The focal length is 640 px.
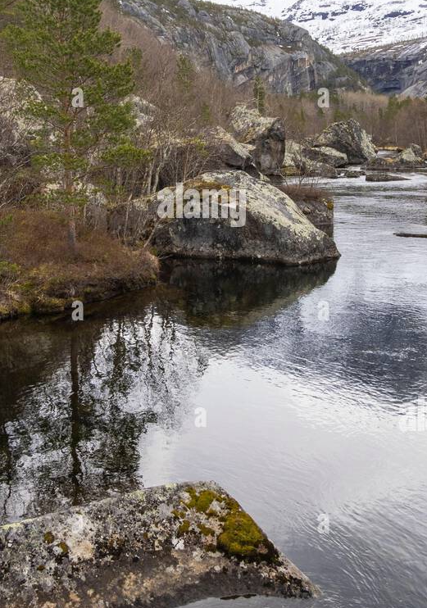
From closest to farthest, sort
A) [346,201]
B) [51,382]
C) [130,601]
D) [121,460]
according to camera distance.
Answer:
[130,601], [121,460], [51,382], [346,201]

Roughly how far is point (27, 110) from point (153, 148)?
11032 mm

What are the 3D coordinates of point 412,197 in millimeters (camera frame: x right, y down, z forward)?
(20073, -10796, 63756)

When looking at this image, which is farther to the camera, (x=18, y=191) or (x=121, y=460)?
(x=18, y=191)

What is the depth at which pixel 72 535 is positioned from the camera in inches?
380

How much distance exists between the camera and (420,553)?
11609 mm

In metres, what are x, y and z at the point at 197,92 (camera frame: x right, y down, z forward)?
(-1.71, -23.35, 68.04)

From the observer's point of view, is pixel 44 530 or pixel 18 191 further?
pixel 18 191

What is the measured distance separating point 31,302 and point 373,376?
13927 millimetres

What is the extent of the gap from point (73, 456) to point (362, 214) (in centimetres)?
4327

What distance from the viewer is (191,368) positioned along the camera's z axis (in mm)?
20895

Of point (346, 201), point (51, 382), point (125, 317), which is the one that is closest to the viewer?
point (51, 382)

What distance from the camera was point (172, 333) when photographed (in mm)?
24178

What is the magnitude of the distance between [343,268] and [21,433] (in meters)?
23.0

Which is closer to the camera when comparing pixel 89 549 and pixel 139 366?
pixel 89 549

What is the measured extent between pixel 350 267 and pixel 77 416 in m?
21.7

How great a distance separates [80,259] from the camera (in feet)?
95.9

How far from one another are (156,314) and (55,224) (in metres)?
8.54

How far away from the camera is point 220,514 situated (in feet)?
33.9

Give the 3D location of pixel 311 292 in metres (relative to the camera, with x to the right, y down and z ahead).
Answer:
(4.63, -0.58, 30.14)

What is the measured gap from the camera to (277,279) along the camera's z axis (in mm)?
33094

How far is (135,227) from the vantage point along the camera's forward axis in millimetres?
34894

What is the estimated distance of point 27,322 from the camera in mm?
24741
